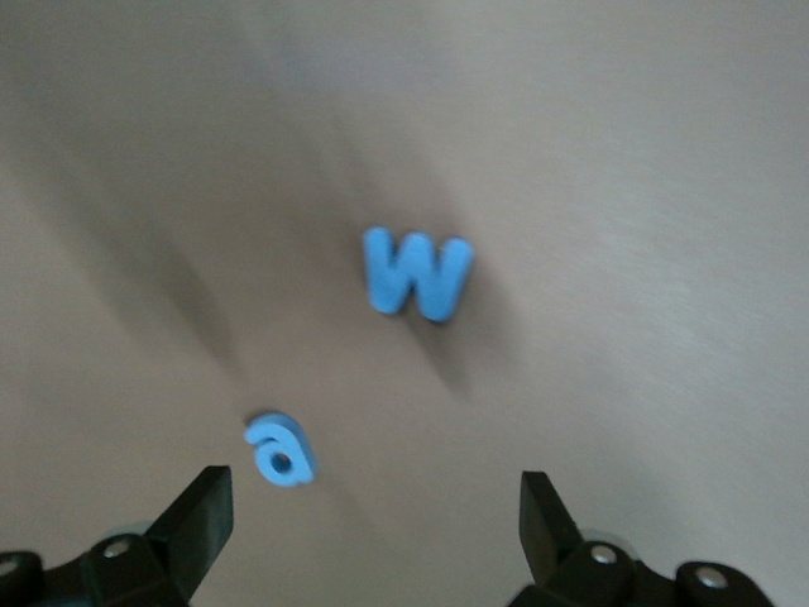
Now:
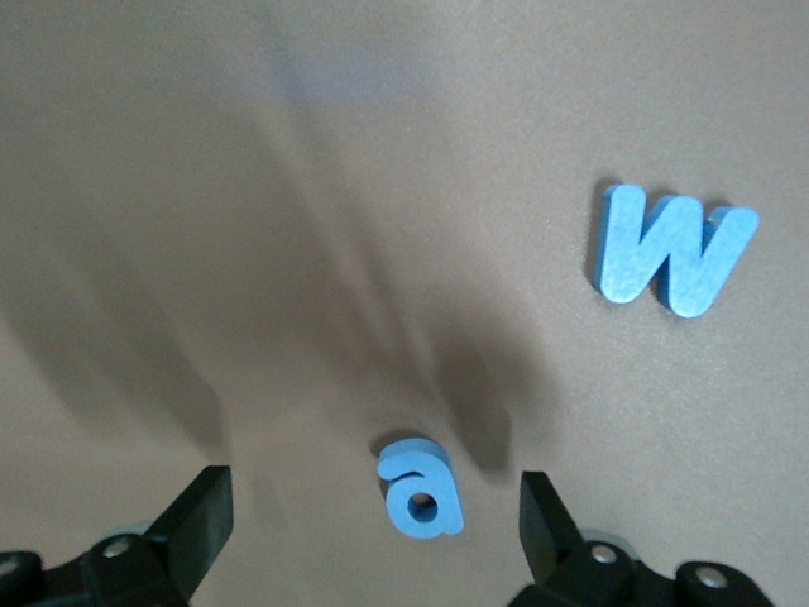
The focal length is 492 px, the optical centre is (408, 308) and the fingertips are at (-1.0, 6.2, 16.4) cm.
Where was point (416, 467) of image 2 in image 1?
[271, 434]
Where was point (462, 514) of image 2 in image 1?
[310, 467]
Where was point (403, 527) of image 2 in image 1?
[270, 477]
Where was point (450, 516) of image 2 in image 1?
[302, 469]
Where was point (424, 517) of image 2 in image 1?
[285, 470]
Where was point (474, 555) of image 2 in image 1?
[328, 498]
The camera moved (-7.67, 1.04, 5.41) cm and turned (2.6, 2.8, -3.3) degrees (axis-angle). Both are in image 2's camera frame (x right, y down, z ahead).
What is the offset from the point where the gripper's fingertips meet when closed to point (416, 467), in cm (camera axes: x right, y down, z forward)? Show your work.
In image 1: (271, 434)
Lens distortion: small
Corrected for the turn = (271, 434) rotated by (-2.6, -2.8, 3.3) degrees = (235, 451)
Disparity in x = 235 - 416 = -181 px
Pixels from centre = 235 - 408 = -173 px
Depth = (focal length * move right - pixels from centre * move ahead) / disparity = (492 * (-7.67) - (-173) * 5.41) / (-181) = (-3773.64 - (-935.93)) / (-181) = -2837.71 / (-181) = 15.7 cm
Right of the camera = (x - centre x) * depth / focal length = (416 - 408) * 15.7 / 492 = 0.3 cm
Down from the camera = (y - centre y) * depth / focal length = (467 - 308) * 15.7 / 492 = 5.1 cm
Offset = (right, down, depth) - fingertips = (0.3, 5.1, 15.7) - (-1.0, 6.2, 16.4) = (1.3, -1.1, -0.7) cm
Would the fingertips close on that exact spot? maybe
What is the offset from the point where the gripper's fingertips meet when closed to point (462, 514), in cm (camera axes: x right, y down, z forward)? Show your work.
In image 1: (310, 467)
Lens distortion: small
Corrected for the turn = (310, 467) rotated by (-2.6, -2.8, 3.3) degrees = (273, 487)
Disparity in x = 273 - 462 = -189 px
Pixels from centre = 273 - 408 = -135 px
Depth = (focal length * move right - pixels from centre * move ahead) / disparity = (492 * (-7.67) - (-135) * 5.41) / (-189) = (-3773.64 - (-730.35)) / (-189) = -3043.29 / (-189) = 16.1 cm
Right of the camera = (x - centre x) * depth / focal length = (462 - 408) * 16.1 / 492 = 1.8 cm
Down from the camera = (y - centre y) * depth / focal length = (514 - 308) * 16.1 / 492 = 6.7 cm
Offset = (right, down, depth) - fingertips = (1.8, 6.7, 16.1) - (-1.0, 6.2, 16.4) = (2.8, 0.5, -0.3) cm
Would the fingertips close on that exact spot? maybe
